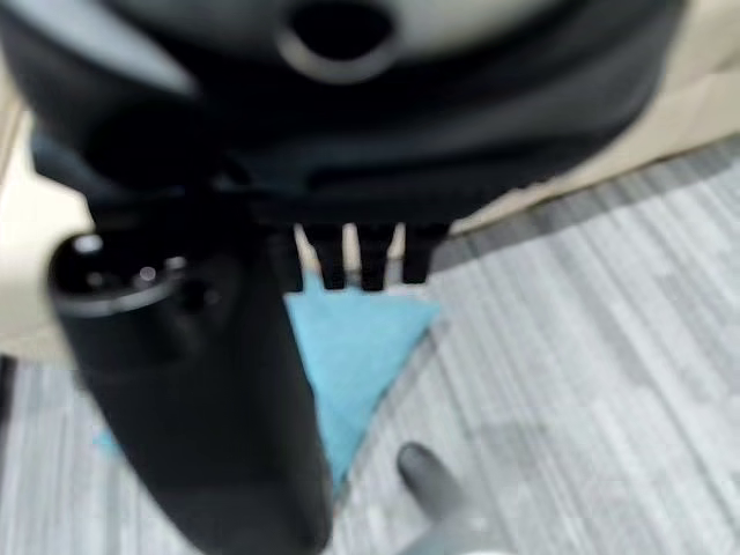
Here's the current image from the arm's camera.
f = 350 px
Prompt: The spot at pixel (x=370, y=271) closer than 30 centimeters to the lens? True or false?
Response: True.

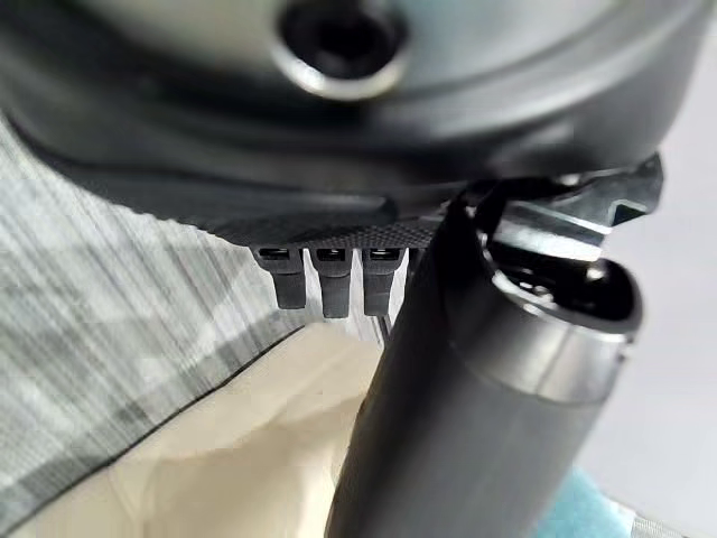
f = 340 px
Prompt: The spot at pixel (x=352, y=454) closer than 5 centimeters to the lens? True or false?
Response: False.

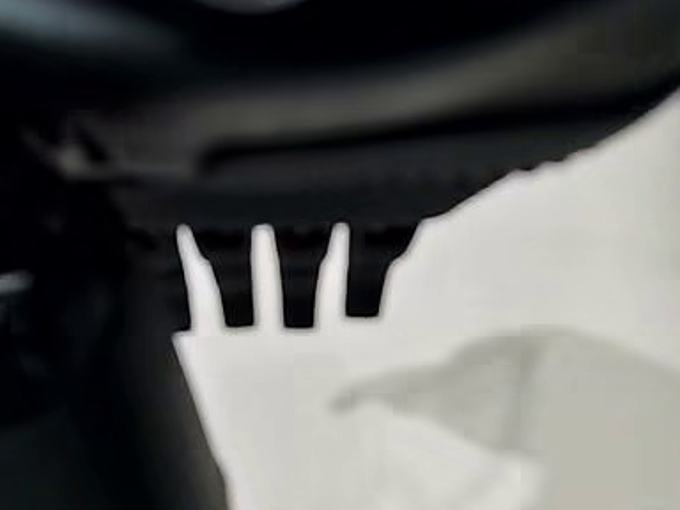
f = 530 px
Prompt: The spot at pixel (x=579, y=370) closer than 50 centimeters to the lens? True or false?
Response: True.

